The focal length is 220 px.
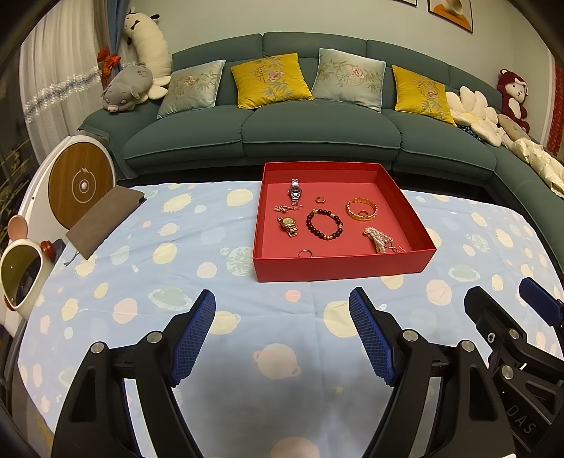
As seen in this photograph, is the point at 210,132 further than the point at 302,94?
No

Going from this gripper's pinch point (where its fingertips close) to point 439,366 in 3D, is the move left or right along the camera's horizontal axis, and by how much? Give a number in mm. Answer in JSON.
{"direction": "right", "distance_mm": 60}

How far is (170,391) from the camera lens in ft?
0.160

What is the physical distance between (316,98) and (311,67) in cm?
26.2

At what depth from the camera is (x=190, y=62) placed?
1097mm

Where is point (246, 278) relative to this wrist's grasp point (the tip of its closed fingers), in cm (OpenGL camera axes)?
(-4.8, -2.1, -15.1)

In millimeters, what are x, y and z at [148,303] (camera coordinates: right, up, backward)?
(-185, -92, -250)

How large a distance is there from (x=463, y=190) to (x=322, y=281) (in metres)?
1.420

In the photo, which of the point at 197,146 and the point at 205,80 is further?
the point at 205,80

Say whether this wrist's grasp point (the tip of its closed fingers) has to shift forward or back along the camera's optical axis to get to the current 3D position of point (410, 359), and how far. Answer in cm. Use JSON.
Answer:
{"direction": "back", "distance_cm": 7.3}

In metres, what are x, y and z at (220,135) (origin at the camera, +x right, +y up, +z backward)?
(-0.273, 0.440, -0.855)

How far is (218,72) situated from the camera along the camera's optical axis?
1.026 meters

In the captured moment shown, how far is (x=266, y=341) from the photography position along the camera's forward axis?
8.71 inches

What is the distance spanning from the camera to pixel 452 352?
6.0cm

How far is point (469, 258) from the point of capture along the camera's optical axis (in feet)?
0.922

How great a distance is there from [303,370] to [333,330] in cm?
5.7

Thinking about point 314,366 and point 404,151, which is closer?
point 314,366

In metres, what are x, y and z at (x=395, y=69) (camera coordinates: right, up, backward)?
(0.727, 1.081, -0.958)

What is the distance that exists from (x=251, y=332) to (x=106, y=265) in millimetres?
295

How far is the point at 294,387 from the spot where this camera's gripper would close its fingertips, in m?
0.130

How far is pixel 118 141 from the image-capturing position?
34.34 inches

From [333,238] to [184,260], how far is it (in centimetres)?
22.8

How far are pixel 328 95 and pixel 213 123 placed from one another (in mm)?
661

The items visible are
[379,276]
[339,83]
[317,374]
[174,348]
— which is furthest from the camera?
[339,83]

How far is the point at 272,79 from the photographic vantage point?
984 mm

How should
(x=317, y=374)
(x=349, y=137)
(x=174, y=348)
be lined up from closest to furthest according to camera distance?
(x=174, y=348) → (x=317, y=374) → (x=349, y=137)

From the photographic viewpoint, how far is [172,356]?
6.5cm
